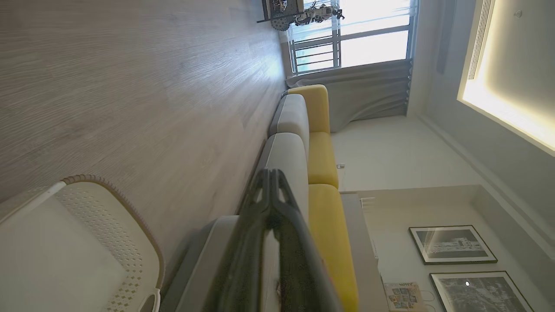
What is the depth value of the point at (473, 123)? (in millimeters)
2643 mm
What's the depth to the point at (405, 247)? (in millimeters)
2071 mm
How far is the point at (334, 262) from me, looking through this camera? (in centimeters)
142.7 cm
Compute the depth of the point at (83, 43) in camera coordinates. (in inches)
18.2 in
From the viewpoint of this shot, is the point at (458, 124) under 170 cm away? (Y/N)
N
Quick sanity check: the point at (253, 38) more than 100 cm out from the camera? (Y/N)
Y
